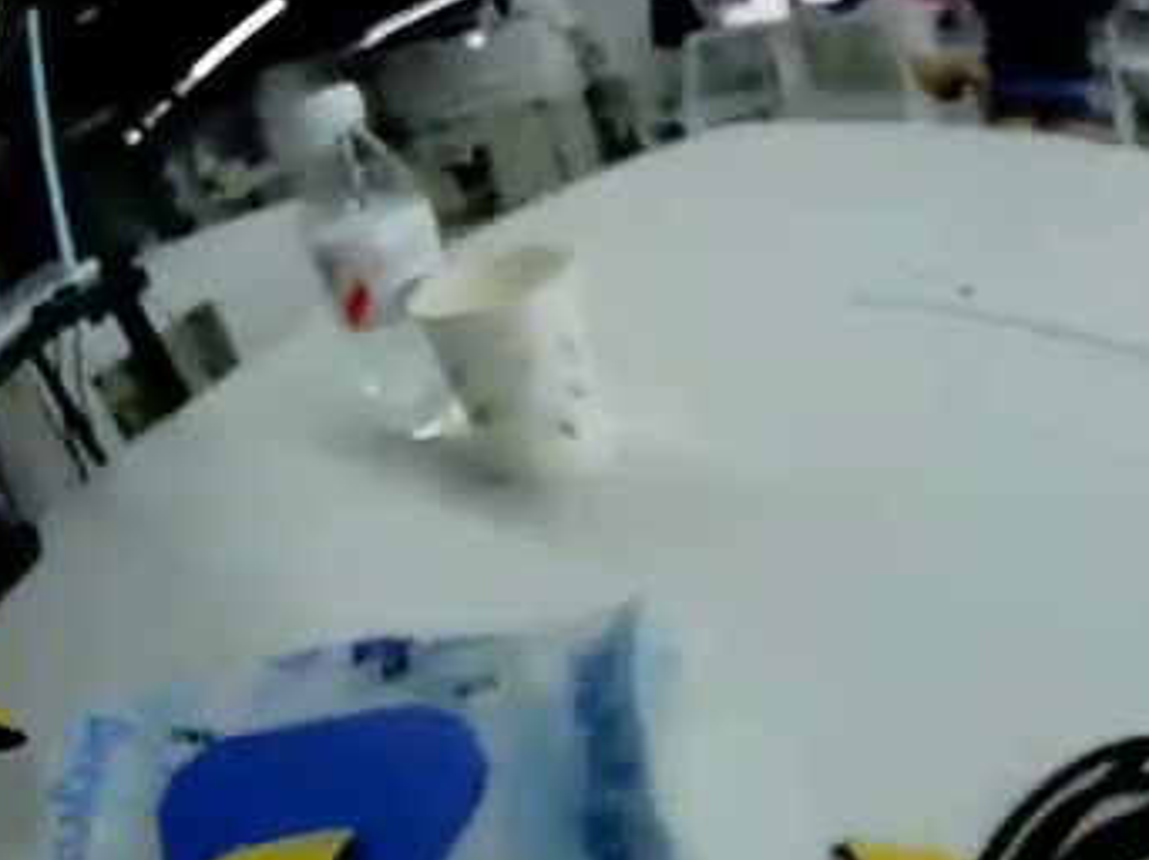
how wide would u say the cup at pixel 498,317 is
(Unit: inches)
approximately 2.1 in
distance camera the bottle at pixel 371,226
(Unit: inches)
approximately 11.0 in
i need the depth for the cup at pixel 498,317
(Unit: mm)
approximately 238 mm
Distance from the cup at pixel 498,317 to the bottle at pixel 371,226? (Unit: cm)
approximately 9.4 cm
